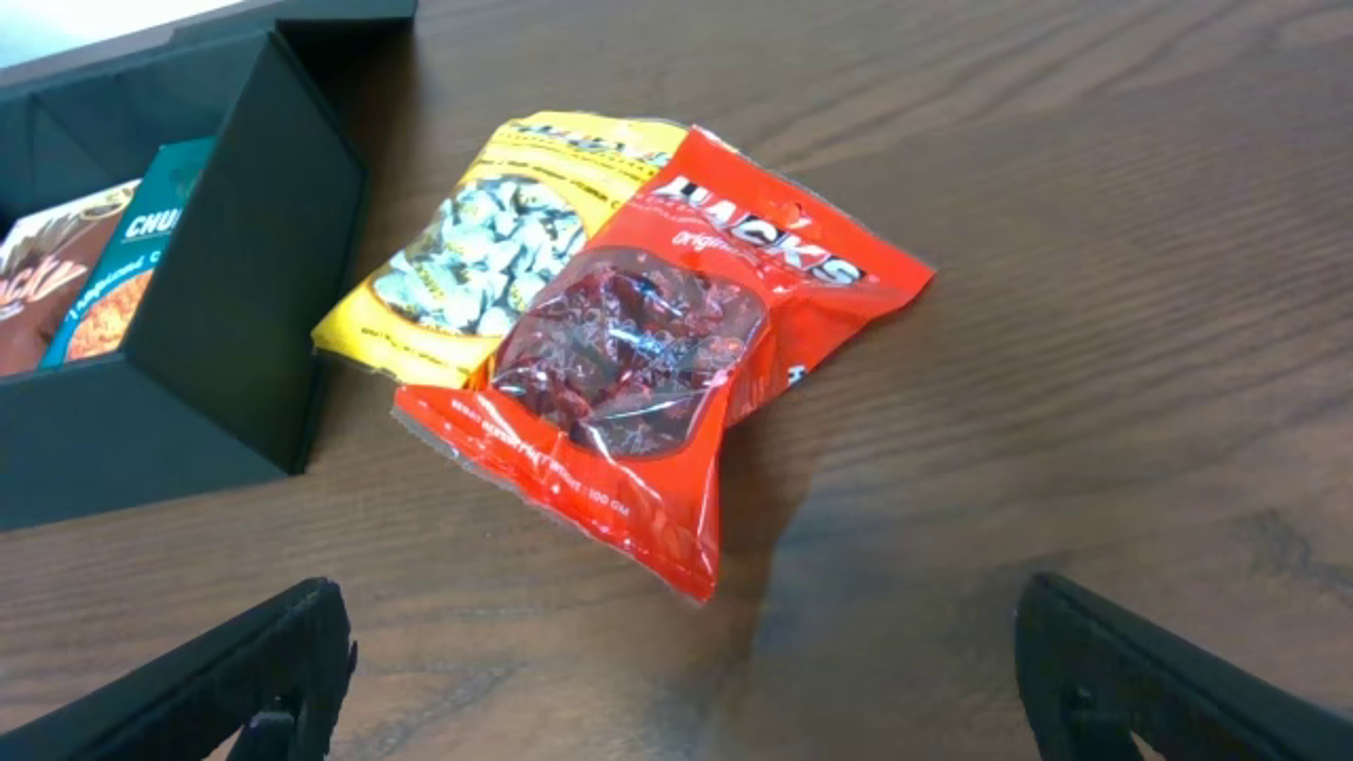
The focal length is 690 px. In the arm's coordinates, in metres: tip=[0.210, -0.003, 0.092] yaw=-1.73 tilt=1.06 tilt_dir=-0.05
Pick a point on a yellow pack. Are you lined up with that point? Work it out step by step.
Yellow pack: at (561, 168)
Going straight down, the gripper lands at: (749, 739)
Error right in the image ≈ -0.062 m
Error up in the image ≈ 0.211 m
Image right, in the arm's axes = (cos(yaw), sin(yaw)) = (cos(-1.73), sin(-1.73)) = (-0.159, -0.987)
Image up, in the arm's axes = (-sin(yaw), cos(yaw)) = (0.987, -0.159)
Move = error right · image right + error up · image up = -0.062 · (-0.159, -0.987) + 0.211 · (0.987, -0.159) = (0.218, 0.028) m
Goal = tip + move = (0.210, -0.003) + (0.218, 0.028) = (0.428, 0.025) m
Length of the move = √(0.218² + 0.028²) = 0.220 m
Lined up (within 0.02 m)? 0.220 ≥ 0.02, so no
